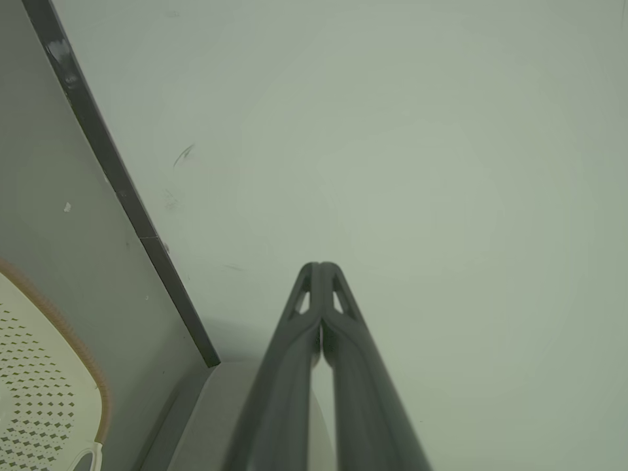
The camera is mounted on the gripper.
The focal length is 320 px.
What is the distance between the camera and the point at column 617, row 142?
Answer:
About 45 centimeters.
I'd like to know which is nearer the camera: the point at column 536, row 297 or the point at column 149, row 59.
Answer:
The point at column 149, row 59.
Quick one: the point at column 86, row 102 nearer the lens than the point at column 619, row 173?
Answer:
Nope.
What's the depth of the point at column 83, row 400 in this frame?
Answer:
About 41 centimeters.
